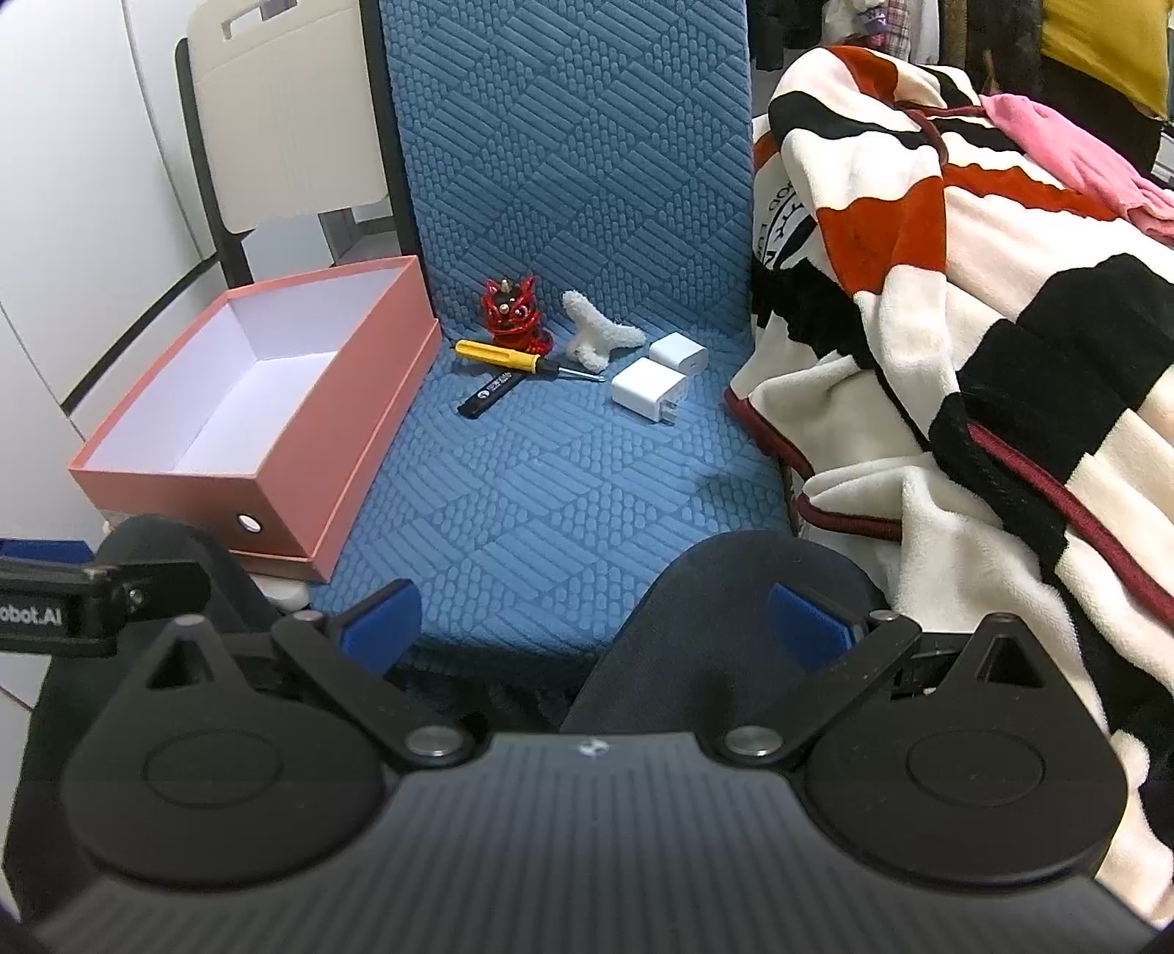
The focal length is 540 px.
true width of the white charger @ [650, 389] ... 6 centimetres
the white charger @ [650, 389] vs the yellow-handled screwdriver @ [470, 349] closest ... the white charger
measured depth of the red lion figurine @ [511, 310] ... 53 centimetres
3D dist the white charger @ [650, 389] to the yellow-handled screwdriver @ [470, 349] ... 20 centimetres
camera range to the pink-rimmed box @ [258, 432] ... 54 centimetres
